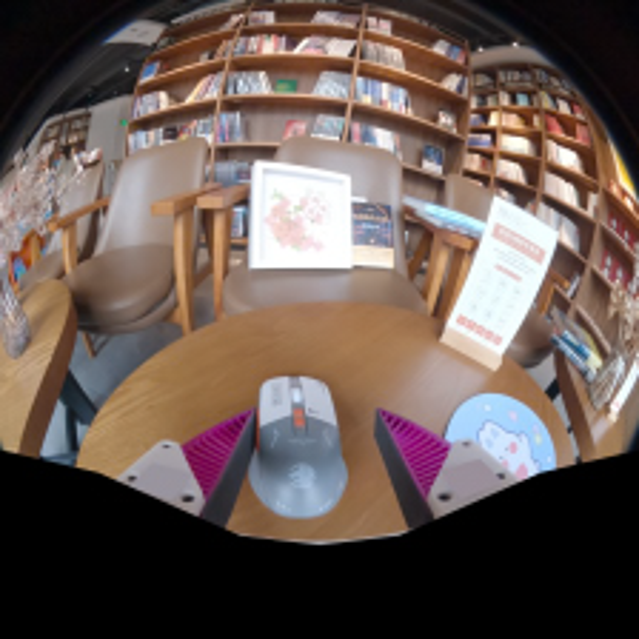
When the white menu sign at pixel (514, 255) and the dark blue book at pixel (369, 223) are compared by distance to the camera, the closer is the white menu sign.
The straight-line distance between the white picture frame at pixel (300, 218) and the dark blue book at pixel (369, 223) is 22.2 centimetres.
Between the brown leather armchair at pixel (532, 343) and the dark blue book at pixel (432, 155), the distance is 154.3 centimetres.
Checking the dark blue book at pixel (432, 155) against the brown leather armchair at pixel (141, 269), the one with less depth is the brown leather armchair.
